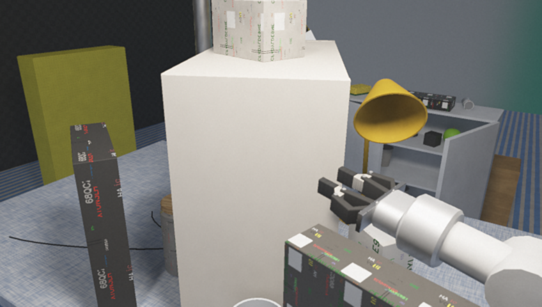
Q1. Depth reading at the box at (103, 214)?
Options: 351 mm | 1088 mm | 618 mm | 199 mm
A1. 618 mm

Q2. What's the depth to the spot at pixel (124, 196)?
Options: 2368 mm | 1094 mm
A2. 1094 mm

Q3. Please determine whether the spot at pixel (286, 234) is closer to the camera than the spot at pixel (487, 251).
Options: Yes | No
A3. No

Q4. Answer this for the image: the spot at pixel (469, 270) closer to the camera than the spot at pixel (337, 188)?
Options: No | Yes
A4. Yes

